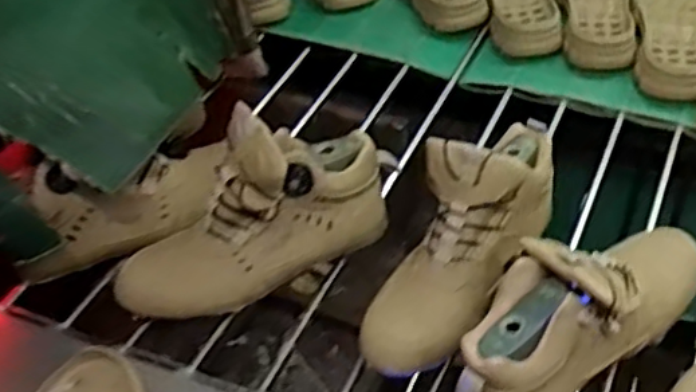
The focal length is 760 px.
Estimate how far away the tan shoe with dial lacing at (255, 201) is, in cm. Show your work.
Opposite edges: (115, 297), (394, 163)
Real span: about 28.3 cm
Span in the image = sqrt((394 - 115)^2 + (297 - 163)^2) = 310 px
Depth = focal length * real span / span in the image = 760 * 28.3 / 310 = 69.4 cm
